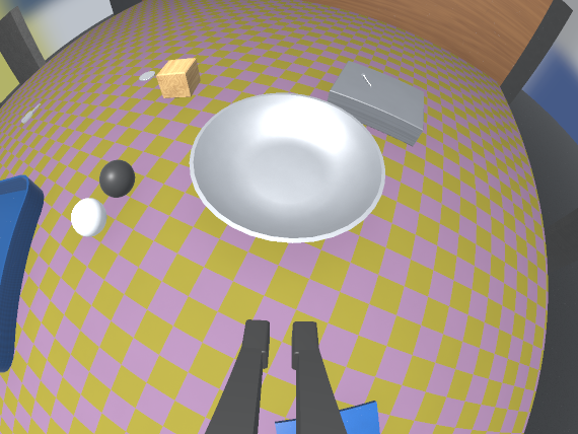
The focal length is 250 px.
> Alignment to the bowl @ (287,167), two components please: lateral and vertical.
Right by 0 cm / up by 4 cm
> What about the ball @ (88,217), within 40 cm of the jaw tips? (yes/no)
Yes
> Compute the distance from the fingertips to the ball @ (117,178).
17 cm
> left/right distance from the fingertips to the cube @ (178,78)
Left by 11 cm
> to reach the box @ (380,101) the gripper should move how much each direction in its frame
Right by 10 cm / up by 11 cm / forward by 18 cm
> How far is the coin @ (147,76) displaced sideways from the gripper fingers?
Left by 19 cm
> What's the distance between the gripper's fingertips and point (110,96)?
36 cm
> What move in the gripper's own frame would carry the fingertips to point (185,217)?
Left by 8 cm / up by 2 cm / forward by 9 cm
